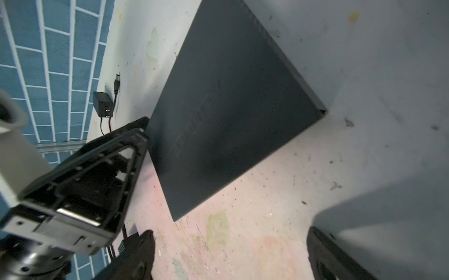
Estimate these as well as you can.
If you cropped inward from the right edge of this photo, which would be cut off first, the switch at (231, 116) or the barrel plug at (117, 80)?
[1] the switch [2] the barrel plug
1
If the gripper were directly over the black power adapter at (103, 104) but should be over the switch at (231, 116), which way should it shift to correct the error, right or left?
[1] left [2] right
2
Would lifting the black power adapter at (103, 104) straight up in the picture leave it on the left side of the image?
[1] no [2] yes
2
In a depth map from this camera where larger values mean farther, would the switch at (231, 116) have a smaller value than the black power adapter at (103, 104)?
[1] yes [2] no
1
